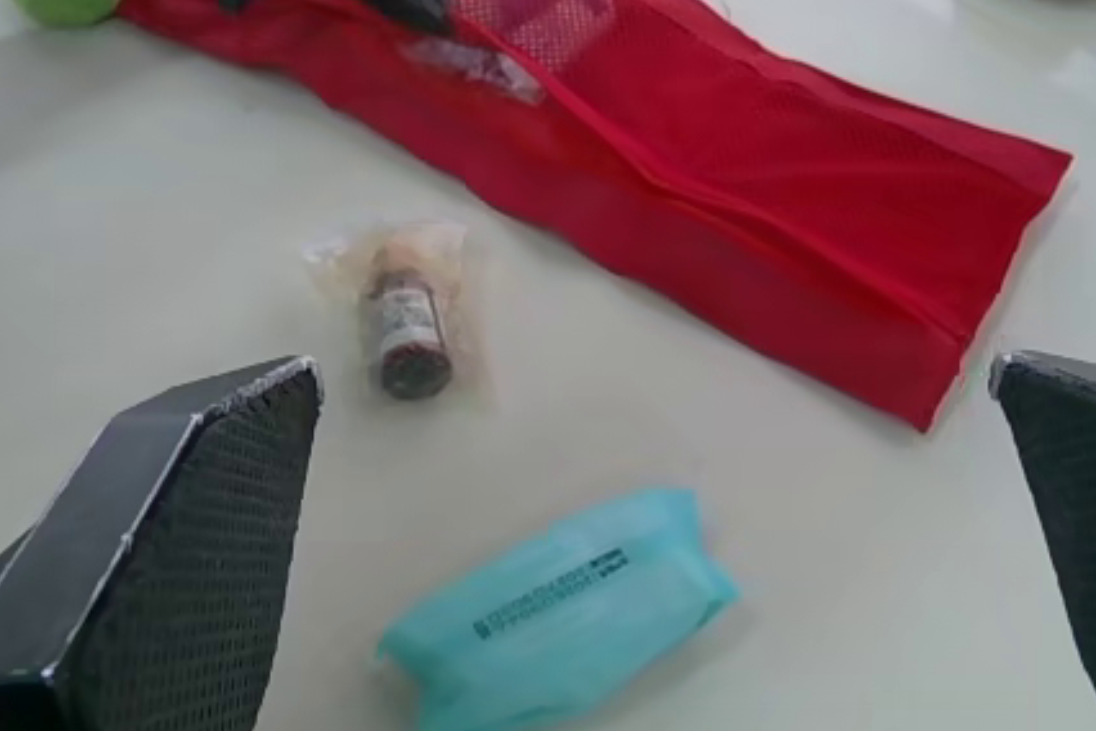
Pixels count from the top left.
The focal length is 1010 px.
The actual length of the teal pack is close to 3.7 inches.
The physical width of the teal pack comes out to 1.9 inches.
